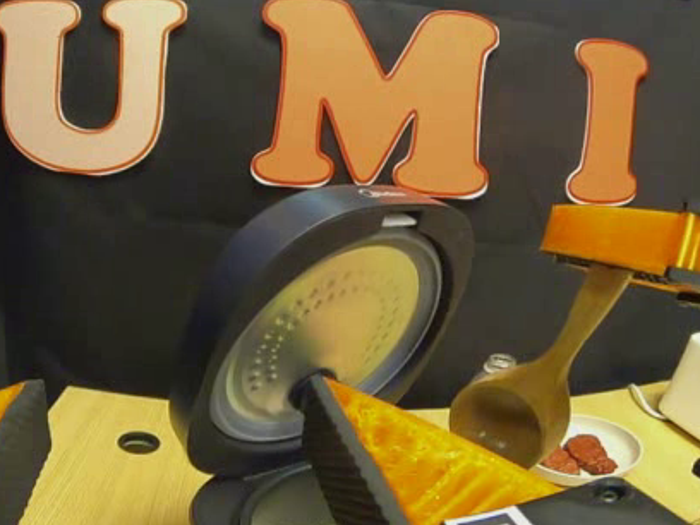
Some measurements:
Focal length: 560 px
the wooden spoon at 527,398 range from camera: 29.3 cm
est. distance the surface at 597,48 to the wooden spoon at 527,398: 75.2 cm
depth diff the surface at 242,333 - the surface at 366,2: -41.4 cm
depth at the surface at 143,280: 80.0 cm
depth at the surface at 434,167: 79.3 cm
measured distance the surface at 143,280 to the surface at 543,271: 64.1 cm
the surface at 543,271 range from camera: 87.5 cm
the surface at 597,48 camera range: 79.2 cm
